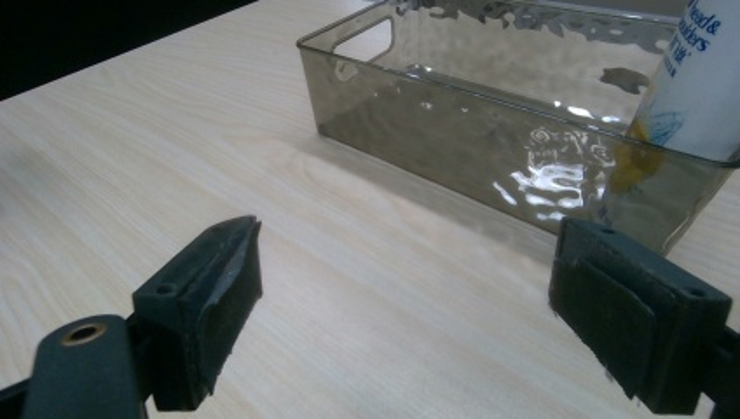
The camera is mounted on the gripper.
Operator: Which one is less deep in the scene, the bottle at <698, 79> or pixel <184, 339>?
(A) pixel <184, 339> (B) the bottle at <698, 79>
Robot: A
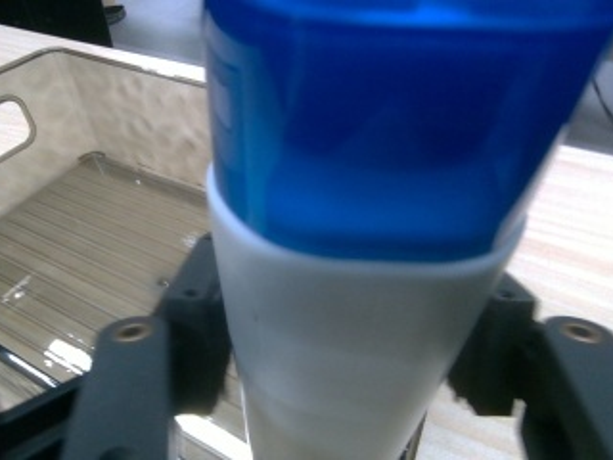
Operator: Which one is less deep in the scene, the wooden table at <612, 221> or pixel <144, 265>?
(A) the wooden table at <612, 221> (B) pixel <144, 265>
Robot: B
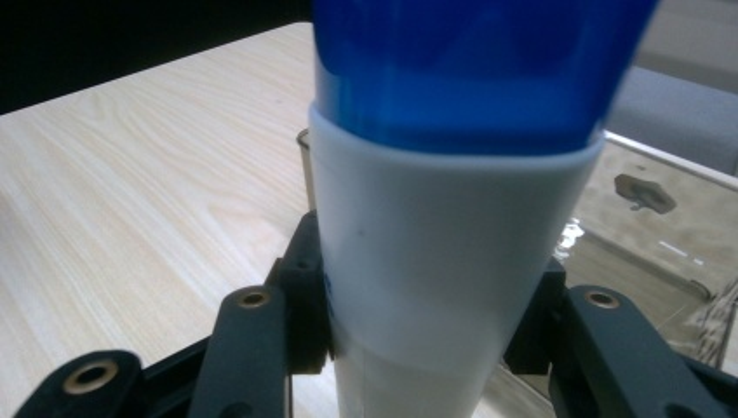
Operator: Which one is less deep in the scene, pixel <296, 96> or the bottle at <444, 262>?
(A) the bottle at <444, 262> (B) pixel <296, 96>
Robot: A
